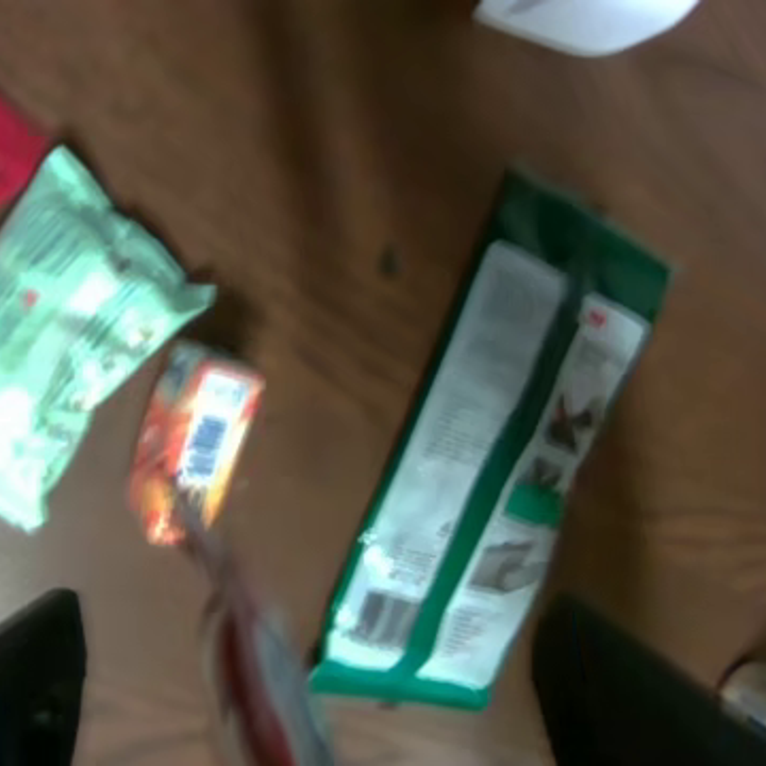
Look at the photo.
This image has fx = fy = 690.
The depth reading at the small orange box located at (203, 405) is two hundred sixty-five millimetres.
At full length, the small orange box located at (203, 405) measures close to seventy-eight millimetres.
